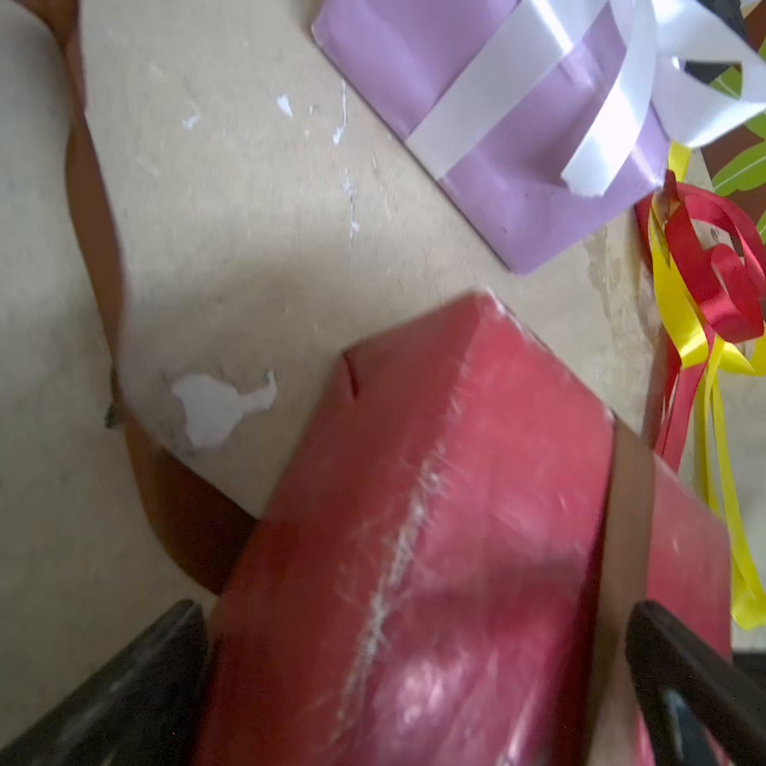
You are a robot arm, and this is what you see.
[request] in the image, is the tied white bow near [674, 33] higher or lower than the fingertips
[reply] Higher.
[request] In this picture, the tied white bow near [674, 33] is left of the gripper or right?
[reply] Right.
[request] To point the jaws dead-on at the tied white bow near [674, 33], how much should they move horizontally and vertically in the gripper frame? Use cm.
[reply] Right by 10 centimetres, up by 12 centimetres.
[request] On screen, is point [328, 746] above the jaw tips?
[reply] No.
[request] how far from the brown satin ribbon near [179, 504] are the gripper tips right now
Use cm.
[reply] 7 centimetres.
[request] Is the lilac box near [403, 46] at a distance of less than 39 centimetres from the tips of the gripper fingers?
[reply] Yes.
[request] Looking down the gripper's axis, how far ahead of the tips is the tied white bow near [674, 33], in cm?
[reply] 14 centimetres.
